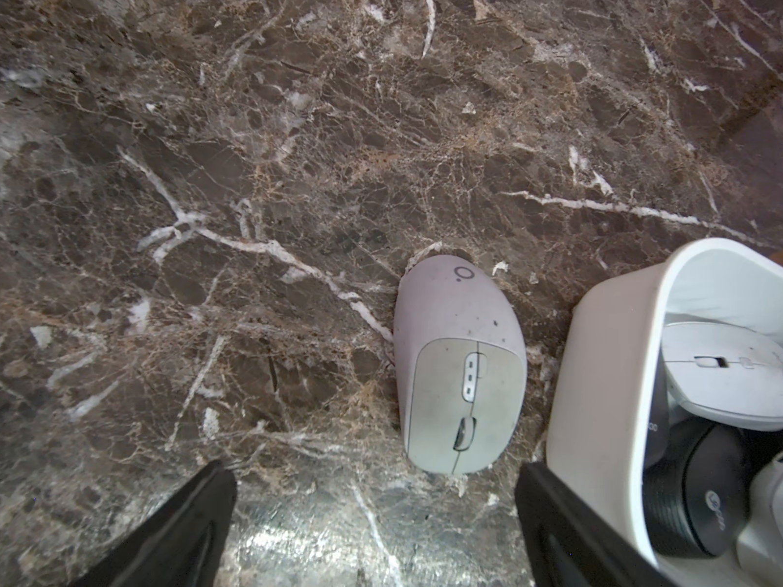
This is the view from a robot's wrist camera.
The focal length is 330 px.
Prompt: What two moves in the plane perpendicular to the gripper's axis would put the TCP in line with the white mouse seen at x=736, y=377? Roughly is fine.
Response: right by 21 cm, then down by 4 cm

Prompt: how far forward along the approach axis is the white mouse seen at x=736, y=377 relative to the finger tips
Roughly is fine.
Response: 9 cm

